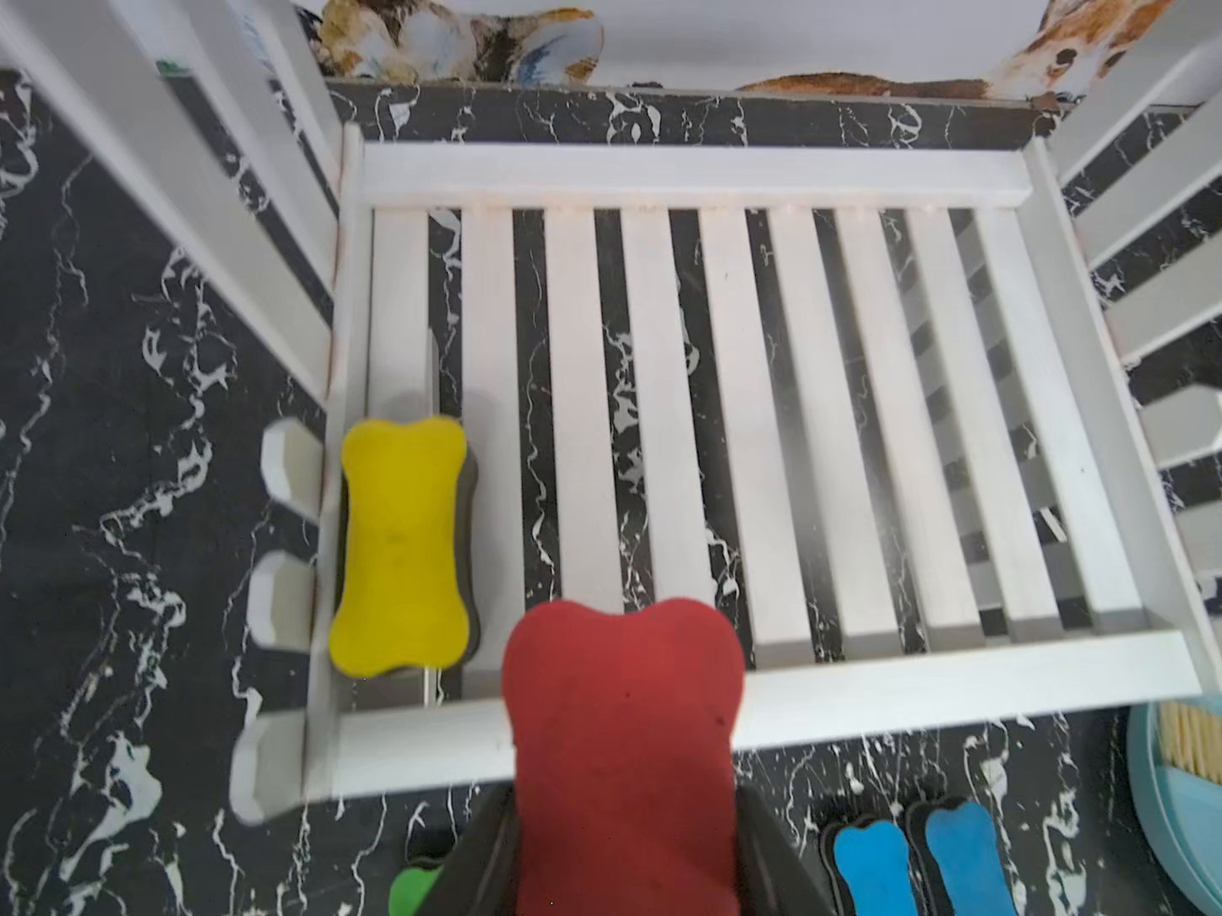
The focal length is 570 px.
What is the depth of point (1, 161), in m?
0.350
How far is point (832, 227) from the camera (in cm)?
23.8
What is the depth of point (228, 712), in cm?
28.1
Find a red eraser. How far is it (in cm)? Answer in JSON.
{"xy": [623, 754], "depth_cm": 9.1}
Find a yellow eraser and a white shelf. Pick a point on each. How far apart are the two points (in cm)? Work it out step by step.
Yellow eraser: at (404, 547), depth ≈ 16.3 cm
White shelf: at (802, 701), depth ≈ 17.1 cm
Difference across the image ≈ 12.5 cm
Depth difference = 17.1 - 16.3 = 0.8 cm
Straight-line distance = √(difference across the image² + depth difference²) = √(12.5² + 0.8²) = 12.5 cm
